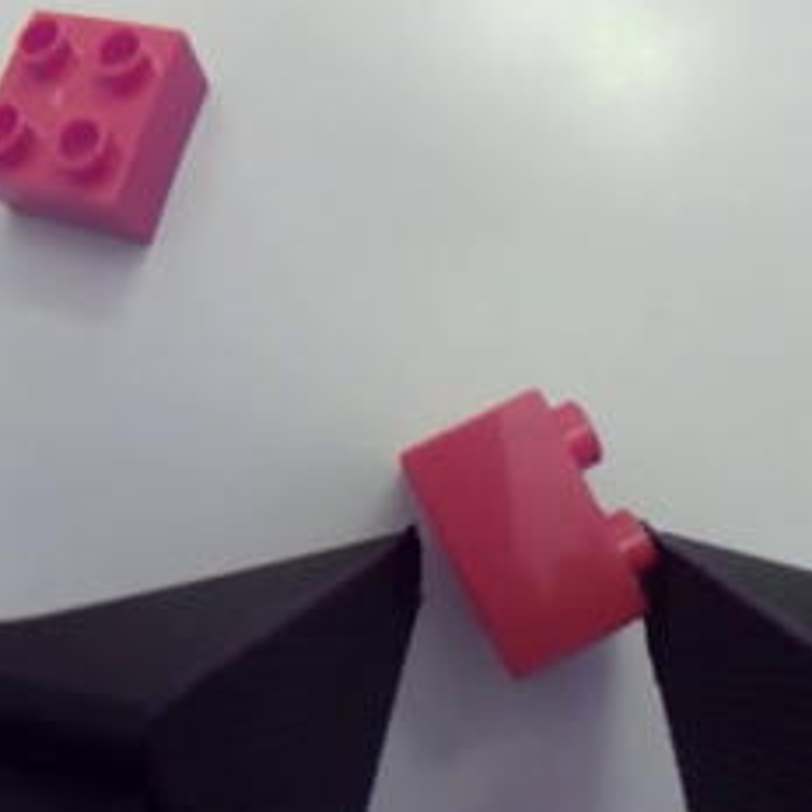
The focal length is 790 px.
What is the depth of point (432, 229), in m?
0.131
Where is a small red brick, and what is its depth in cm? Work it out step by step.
Position in the image: (533, 530)
Endpoints: (477, 416), (597, 642)
Span in the image = √((597 - 477)² + (642 - 416)²) = 256 px
Physical span ≈ 3.2 cm
Distance from the camera = focal length · physical span / span in the image = 790 · 3.2 / 256 = 9.9 cm
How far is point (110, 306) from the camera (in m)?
0.121
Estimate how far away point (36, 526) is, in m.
0.112
